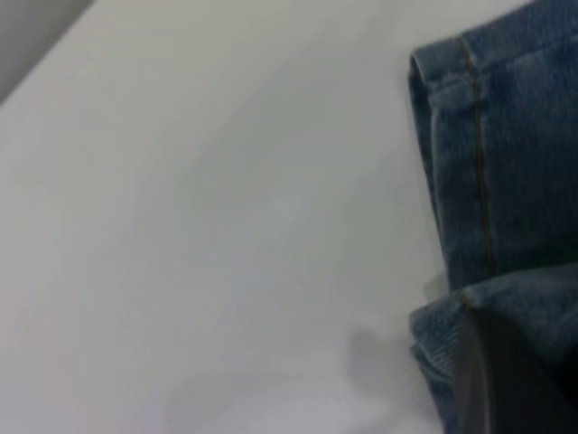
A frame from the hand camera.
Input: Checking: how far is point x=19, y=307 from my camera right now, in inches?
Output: 10.1 inches
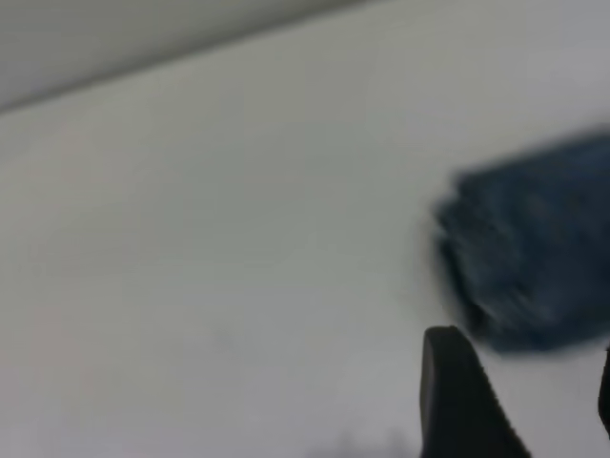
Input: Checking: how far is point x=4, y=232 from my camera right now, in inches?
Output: 25.8 inches
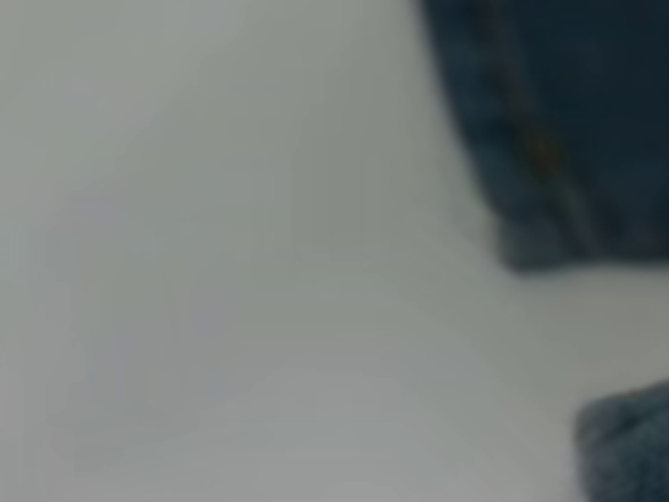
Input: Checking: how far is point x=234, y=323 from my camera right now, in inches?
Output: 12.1 inches
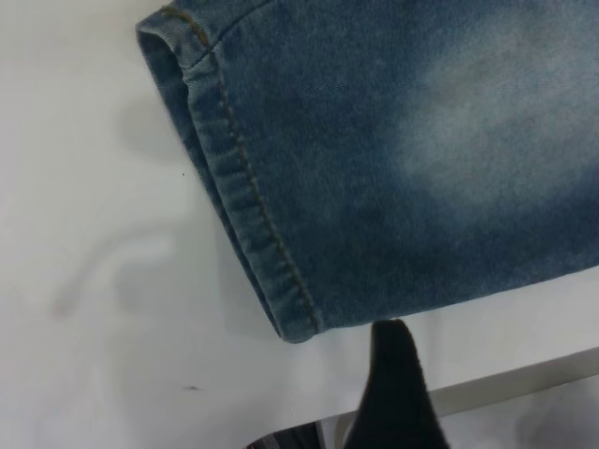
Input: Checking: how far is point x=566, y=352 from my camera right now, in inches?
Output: 11.4 inches
